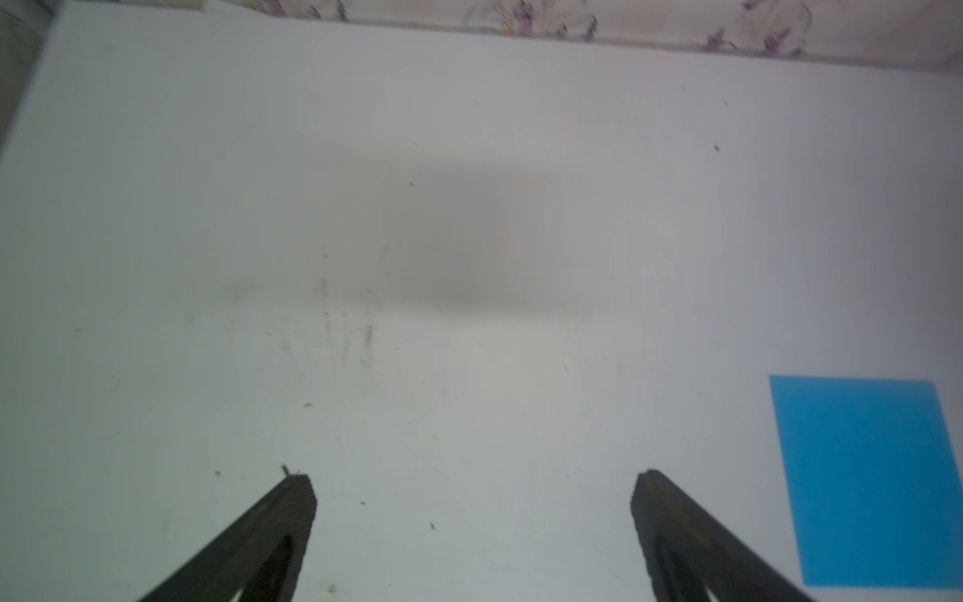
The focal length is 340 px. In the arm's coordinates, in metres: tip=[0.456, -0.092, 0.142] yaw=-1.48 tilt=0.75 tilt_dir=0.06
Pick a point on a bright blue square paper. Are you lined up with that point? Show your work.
Bright blue square paper: at (865, 479)
Where the gripper would land if lowered vertically: (469, 437)
Offset right in the picture: about 0.264 m
Offset up in the picture: about -0.026 m
Picture right, in the arm's axes = (cos(yaw), sin(yaw)) = (cos(-1.48), sin(-1.48)) = (0.091, -0.996)
Picture up, in the arm's axes = (-sin(yaw), cos(yaw)) = (0.996, 0.091)
Move = offset right * picture right + offset up * picture up = 0.264 * (0.091, -0.996) + (-0.026) * (0.996, 0.091) = (-0.002, -0.265) m
New position = tip + move = (0.456, -0.092) + (-0.002, -0.265) = (0.454, -0.357) m
Distance to move = sqrt((-0.002)^2 + (-0.265)^2) = 0.265 m
Lined up (within 0.02 m)? 0.265 >= 0.02, so no
